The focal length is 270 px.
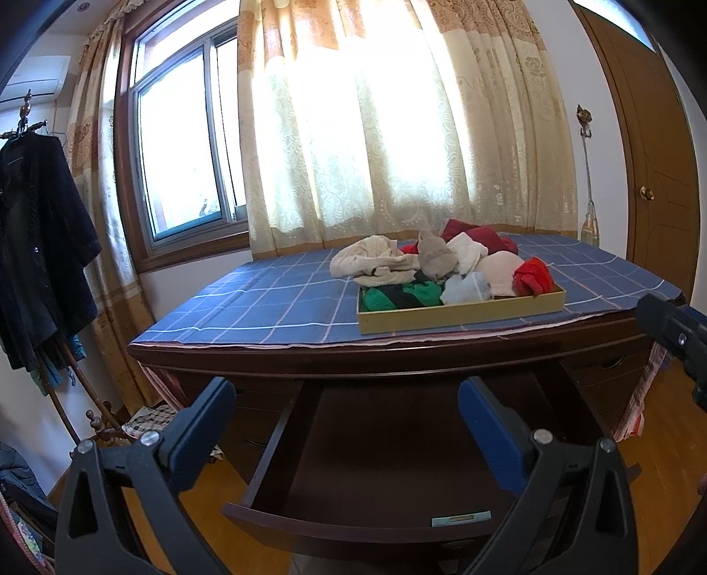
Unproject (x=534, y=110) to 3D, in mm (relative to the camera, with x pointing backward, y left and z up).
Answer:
(-514, -577, 587)

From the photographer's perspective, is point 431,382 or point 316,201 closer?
point 431,382

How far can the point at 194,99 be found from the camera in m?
0.796

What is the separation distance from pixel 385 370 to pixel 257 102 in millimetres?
880

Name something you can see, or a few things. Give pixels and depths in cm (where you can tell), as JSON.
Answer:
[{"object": "dark coat", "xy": [40, 248]}, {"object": "dark wooden drawer", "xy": [376, 465], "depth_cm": 31.5}, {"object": "curtained window", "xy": [354, 133]}, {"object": "shallow yellow tray", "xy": [460, 315], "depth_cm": 31.5}, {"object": "small label", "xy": [462, 519], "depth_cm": 21.4}, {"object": "wooden door", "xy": [654, 177]}]

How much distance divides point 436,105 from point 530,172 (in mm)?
356

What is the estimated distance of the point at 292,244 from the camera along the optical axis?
2.940 ft

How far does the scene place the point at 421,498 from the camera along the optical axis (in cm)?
25.4

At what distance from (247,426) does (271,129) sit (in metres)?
0.833

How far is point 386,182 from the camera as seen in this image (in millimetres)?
747

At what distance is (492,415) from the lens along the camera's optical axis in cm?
7.8

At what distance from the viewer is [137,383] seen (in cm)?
113.0

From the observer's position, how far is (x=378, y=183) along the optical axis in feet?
2.463

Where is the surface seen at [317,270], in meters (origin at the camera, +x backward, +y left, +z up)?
(-0.660, 0.069, 0.081)

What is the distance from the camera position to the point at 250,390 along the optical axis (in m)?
0.447

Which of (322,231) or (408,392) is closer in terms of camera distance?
(408,392)

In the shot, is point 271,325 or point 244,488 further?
point 244,488

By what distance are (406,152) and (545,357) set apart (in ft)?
2.160
